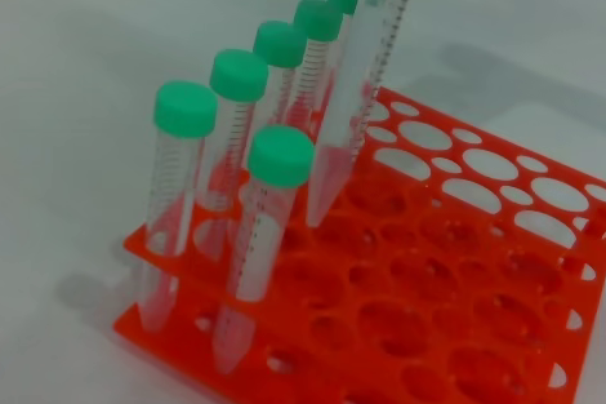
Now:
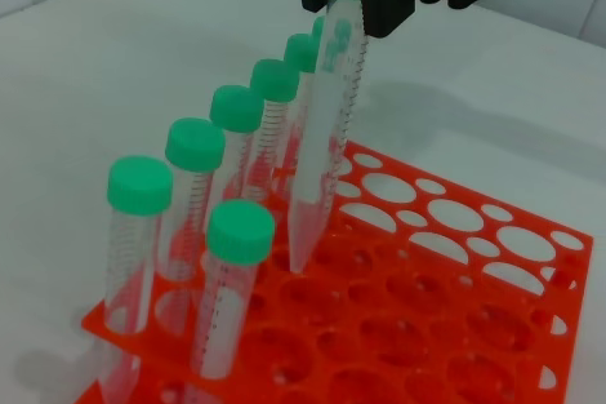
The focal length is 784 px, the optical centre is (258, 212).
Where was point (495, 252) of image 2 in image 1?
[529, 201]
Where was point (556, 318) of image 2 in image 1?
[586, 265]
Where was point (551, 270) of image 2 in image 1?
[583, 220]
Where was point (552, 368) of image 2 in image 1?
[579, 312]
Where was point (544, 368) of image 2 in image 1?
[572, 311]
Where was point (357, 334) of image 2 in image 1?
[388, 269]
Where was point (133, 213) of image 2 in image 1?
[177, 136]
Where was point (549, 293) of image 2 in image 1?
[581, 242]
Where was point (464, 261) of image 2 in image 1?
[496, 210]
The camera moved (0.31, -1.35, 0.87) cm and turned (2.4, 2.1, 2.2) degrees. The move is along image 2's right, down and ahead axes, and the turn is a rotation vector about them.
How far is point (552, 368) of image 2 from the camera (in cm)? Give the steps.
Match in image 1: (579, 312)
Lens distortion: small
Corrected for the turn = (579, 312) rotated by (-2.4, -2.1, -2.2) degrees = (552, 332)
Disparity in y = 332 - 368 = -36 px
Pixels from centre = 332 - 212 = 120 px
Depth = (focal length · move down - pixels from centre · move ahead) / disparity = (784 · (-1.35) - 120 · 0.87) / (-36) = (-1058.4 - 104.4) / (-36) = -1162.8 / (-36) = 32.3 cm
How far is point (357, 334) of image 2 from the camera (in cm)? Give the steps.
Match in image 1: (388, 269)
Lens distortion: small
Corrected for the turn = (388, 269) rotated by (-2.4, -2.1, -2.2) degrees = (362, 297)
Disparity in y = 297 - 334 = -37 px
Pixels from centre = 297 - 212 = 85 px
Depth = (focal length · move down - pixels from centre · move ahead) / disparity = (784 · (-1.35) - 85 · 0.87) / (-37) = (-1058.4 - 73.95) / (-37) = -1132.35 / (-37) = 30.6 cm
